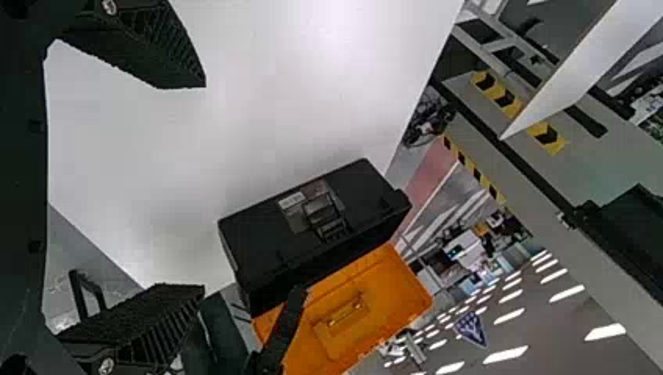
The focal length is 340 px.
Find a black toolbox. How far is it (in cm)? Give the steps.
Pixel: (301, 235)
Edges: (234, 270), (406, 195)
Size in the image = sqrt((406 - 234)^2 + (270 - 195)^2) = 188 px
True size: about 34.5 cm
Distance = focal length * true size / size in the image = 340 * 34.5 / 188 = 62.4 cm
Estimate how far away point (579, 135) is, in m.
2.219
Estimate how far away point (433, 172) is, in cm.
379.1
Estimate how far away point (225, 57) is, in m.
0.355
